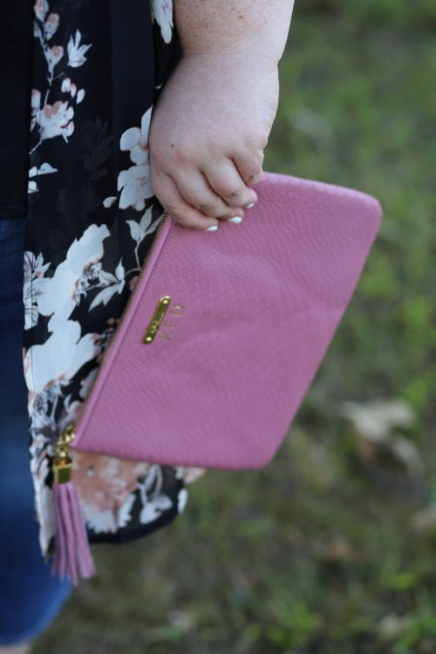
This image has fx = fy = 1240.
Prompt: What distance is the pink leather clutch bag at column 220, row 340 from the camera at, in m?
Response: 0.988 meters

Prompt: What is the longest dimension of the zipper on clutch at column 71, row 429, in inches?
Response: 8.7 inches

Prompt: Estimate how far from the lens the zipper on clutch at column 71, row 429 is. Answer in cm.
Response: 97.5 centimeters

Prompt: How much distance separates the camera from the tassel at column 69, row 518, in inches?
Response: 38.9 inches

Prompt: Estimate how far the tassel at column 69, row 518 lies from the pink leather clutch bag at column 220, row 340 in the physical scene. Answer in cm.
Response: 18.6 centimeters

